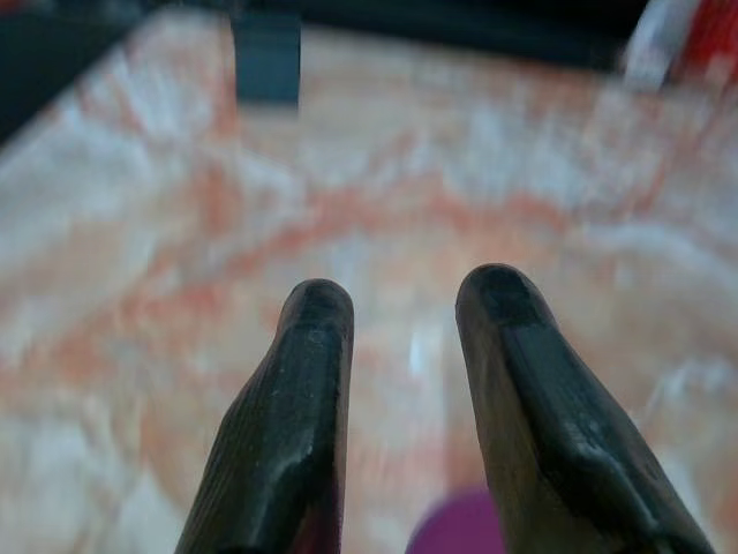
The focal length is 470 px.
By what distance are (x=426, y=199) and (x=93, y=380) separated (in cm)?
28.7

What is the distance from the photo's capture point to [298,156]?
0.433 meters

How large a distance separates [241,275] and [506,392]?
0.276 meters

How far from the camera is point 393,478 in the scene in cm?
24.0

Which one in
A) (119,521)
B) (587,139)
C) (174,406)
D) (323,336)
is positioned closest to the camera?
(323,336)

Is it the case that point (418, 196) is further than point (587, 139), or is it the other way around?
point (587, 139)

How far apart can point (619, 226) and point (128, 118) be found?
477 millimetres

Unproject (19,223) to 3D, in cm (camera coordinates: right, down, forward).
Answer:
(-25.4, -3.6, 32.7)

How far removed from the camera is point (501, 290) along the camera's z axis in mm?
90

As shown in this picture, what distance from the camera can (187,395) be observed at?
0.254 meters

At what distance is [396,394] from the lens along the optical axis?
275 mm

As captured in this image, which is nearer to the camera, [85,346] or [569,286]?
[85,346]

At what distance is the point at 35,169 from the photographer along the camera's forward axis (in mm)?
370

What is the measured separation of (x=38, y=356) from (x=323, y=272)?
0.177m

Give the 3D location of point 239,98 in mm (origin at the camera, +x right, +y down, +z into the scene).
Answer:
(-143, -185, 487)

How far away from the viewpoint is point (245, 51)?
0.468 meters

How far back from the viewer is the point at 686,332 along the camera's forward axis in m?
0.346

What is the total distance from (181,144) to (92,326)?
0.682ft

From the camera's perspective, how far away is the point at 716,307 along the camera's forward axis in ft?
1.217

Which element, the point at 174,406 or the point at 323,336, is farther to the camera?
the point at 174,406

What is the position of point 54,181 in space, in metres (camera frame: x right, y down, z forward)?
(-0.254, -0.073, 0.363)

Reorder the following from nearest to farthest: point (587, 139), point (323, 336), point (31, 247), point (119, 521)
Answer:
1. point (323, 336)
2. point (119, 521)
3. point (31, 247)
4. point (587, 139)

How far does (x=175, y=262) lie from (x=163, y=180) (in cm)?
9.9
